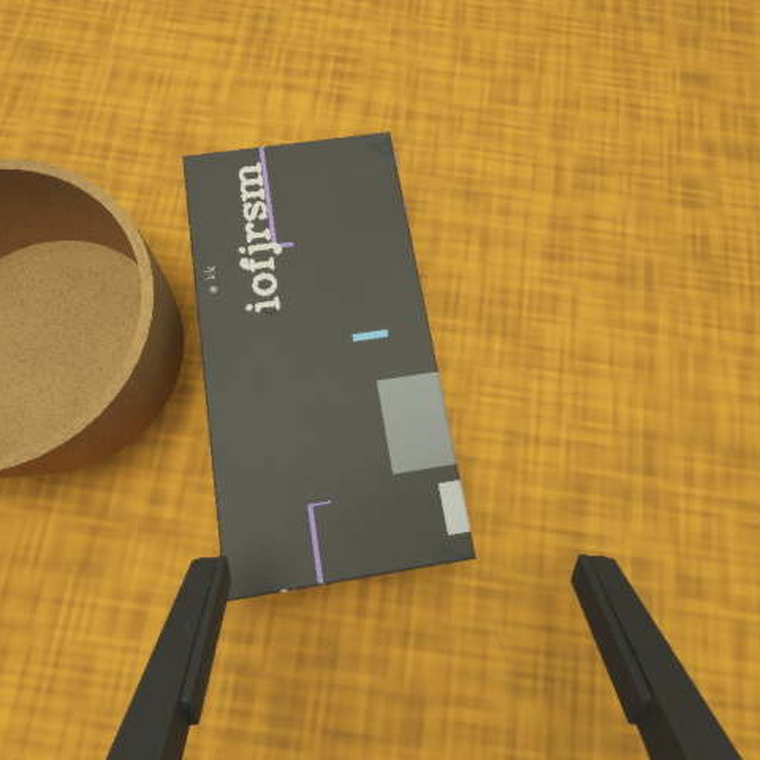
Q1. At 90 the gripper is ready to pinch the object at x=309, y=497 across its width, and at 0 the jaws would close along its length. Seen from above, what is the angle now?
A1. 81°.

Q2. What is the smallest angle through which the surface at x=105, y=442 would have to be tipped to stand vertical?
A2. 5°.

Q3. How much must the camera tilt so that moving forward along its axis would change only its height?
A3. 14°.

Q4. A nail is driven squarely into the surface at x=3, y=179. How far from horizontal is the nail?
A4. 1°.

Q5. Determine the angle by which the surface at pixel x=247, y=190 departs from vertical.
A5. 90°.

